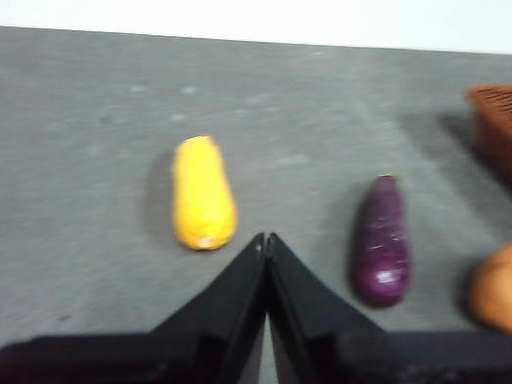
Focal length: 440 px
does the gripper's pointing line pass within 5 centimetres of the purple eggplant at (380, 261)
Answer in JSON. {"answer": false}
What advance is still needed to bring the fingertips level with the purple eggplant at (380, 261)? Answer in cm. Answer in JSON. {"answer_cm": 14.3}
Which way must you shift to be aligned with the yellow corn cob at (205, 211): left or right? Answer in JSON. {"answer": "left"}
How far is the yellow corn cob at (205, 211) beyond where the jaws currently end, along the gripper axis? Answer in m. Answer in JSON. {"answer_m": 0.174}
